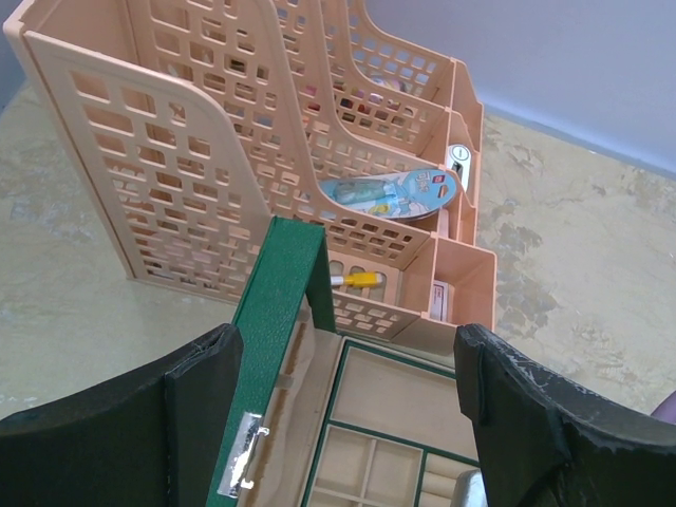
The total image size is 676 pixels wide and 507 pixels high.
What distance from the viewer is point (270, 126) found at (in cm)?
33.4

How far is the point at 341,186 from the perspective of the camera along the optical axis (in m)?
0.45

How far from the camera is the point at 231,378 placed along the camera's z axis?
0.14 m

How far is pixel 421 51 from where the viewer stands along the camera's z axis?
1.708 feet

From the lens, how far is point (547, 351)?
49.1cm

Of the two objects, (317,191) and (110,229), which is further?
(317,191)

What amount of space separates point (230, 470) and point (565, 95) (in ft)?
2.09

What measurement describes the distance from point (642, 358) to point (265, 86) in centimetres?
52.7

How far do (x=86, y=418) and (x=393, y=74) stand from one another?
0.54 meters

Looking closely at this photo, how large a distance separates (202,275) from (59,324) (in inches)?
5.07

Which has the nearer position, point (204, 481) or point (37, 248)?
point (204, 481)

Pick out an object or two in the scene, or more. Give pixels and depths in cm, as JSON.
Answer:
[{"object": "lid", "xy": [287, 276], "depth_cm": 22.6}]

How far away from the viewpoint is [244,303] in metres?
0.22

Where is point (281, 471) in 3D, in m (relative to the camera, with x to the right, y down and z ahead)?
(-0.040, 0.158, 0.330)

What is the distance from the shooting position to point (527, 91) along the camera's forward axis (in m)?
0.61

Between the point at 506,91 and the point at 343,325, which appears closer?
the point at 343,325

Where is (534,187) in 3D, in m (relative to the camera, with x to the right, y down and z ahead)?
(0.266, -0.089, 0.591)

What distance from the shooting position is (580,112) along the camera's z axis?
62.6 cm
